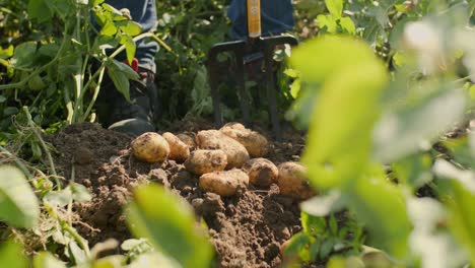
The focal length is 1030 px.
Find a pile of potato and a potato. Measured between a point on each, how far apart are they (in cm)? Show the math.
Pile of potato: pixel (224, 159), depth ≈ 193.3 cm
Potato: pixel (224, 145), depth ≈ 199.6 cm
Difference in the image plane ≈ 2.6 cm
Depth difference = 199.6 - 193.3 = 6.3 cm
Distance = √(difference in the image plane² + depth difference²) = √(2.6² + 6.3²) = 6.8 cm
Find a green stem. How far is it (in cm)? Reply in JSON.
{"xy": [43, 146], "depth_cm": 193.0}
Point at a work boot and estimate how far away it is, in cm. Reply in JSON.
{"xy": [128, 111], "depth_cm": 232.1}
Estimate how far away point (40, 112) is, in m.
2.165
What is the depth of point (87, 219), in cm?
179.0
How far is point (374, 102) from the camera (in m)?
1.006
